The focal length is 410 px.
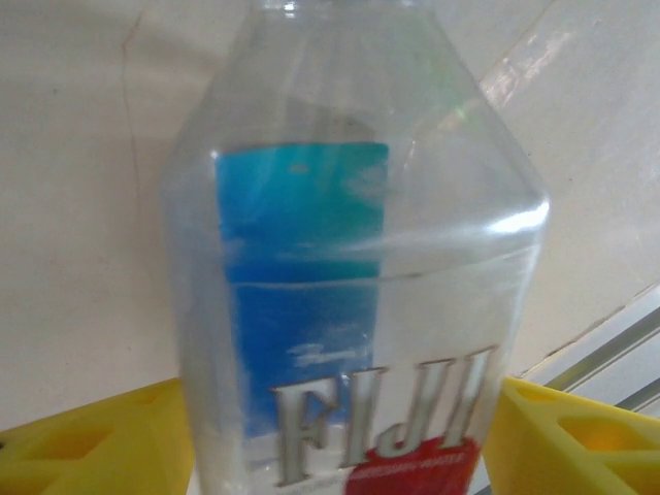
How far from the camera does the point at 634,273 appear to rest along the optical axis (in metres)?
0.12

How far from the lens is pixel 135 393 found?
83 millimetres

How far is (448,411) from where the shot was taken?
0.226 feet

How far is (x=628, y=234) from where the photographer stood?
0.363 ft

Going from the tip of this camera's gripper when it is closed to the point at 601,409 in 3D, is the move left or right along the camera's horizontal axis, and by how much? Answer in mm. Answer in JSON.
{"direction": "right", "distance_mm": 47}

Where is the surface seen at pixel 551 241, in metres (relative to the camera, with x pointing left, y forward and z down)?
(-0.060, 0.109, -0.001)

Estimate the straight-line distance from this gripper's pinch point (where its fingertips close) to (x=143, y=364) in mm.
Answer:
60

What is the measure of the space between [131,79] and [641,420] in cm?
11.5

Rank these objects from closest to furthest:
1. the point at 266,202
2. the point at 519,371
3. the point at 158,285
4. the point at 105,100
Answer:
the point at 266,202, the point at 105,100, the point at 158,285, the point at 519,371

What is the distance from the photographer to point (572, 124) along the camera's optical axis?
95 millimetres

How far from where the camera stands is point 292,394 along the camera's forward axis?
6.3cm

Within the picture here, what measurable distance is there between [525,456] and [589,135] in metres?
0.07

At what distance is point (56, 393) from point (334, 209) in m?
0.11

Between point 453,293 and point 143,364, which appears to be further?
point 143,364

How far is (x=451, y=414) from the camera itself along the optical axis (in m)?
0.07

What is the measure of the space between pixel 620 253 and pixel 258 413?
10.8 cm

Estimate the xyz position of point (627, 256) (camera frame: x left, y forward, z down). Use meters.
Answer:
(-0.084, 0.114, 0.003)

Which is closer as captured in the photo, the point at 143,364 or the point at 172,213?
the point at 172,213

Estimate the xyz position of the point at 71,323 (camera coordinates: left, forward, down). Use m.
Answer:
(0.069, 0.108, 0.020)

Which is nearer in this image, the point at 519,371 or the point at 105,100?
the point at 105,100

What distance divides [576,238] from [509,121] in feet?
0.13

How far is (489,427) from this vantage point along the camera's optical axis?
82 millimetres

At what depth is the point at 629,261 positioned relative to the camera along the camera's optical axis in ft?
0.38

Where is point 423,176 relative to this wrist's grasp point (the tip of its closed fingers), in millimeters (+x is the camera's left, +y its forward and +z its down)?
(-20, 0, -51)

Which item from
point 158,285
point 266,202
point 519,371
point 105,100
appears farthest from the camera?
point 519,371

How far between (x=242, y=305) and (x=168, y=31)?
59 millimetres

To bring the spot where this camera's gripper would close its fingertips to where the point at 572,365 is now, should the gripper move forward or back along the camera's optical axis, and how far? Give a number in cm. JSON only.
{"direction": "forward", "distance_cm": 3.7}
